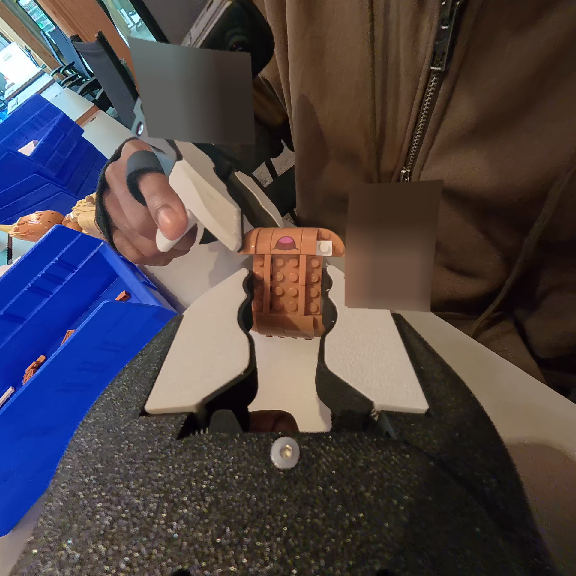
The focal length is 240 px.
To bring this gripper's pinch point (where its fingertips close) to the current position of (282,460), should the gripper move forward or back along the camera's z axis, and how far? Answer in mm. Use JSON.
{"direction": "back", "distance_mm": 92}

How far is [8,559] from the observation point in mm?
240

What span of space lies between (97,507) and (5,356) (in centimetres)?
46.4

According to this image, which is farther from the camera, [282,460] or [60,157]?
[60,157]

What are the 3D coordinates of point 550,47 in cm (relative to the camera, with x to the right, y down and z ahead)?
(12.6, -11.5, 11.6)

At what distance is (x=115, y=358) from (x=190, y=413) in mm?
235

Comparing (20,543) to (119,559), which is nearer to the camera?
(119,559)

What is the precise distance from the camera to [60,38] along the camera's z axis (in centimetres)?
301.5

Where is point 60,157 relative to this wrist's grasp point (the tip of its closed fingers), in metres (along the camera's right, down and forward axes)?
(-0.558, -0.311, 0.450)

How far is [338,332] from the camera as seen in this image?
84 millimetres

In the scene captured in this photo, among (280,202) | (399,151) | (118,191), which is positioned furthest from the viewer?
(280,202)

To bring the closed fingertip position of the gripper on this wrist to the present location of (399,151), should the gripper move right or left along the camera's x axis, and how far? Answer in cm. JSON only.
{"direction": "right", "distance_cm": 9.3}

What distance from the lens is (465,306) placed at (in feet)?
0.849

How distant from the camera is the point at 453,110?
158 millimetres

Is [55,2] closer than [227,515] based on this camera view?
No

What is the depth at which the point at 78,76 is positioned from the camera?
2.998 m

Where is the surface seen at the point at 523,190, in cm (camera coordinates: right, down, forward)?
(14.7, -6.1, 15.1)

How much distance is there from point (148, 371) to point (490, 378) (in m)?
0.218

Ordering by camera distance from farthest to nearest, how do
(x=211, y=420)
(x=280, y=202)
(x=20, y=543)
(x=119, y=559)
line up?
(x=280, y=202) > (x=20, y=543) > (x=211, y=420) > (x=119, y=559)

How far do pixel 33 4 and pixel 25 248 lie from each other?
19.771 ft

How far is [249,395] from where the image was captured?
2.95 inches

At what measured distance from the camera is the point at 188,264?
1.140 ft

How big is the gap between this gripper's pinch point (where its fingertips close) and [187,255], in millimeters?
264

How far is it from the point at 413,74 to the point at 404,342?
7.39 inches

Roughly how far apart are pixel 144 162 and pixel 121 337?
0.168m

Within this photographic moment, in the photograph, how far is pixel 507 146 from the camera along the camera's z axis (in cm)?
14.7

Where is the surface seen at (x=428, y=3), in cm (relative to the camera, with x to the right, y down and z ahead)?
(8.1, -16.3, 13.9)
